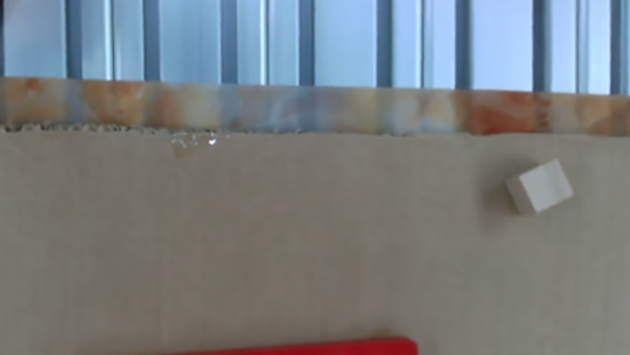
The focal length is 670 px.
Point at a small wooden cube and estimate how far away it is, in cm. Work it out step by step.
Location: (538, 187)
Opposite edges: (531, 169), (548, 207)
Size in pixels = sqrt((548 - 531)^2 + (207 - 169)^2) = 42 px
Actual size: about 2.0 cm
Depth = focal length * actual size / size in pixels = 670 * 2.0 / 42 = 31.9 cm
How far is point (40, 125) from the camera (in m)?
0.345
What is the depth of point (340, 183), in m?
0.342
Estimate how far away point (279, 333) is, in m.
0.344
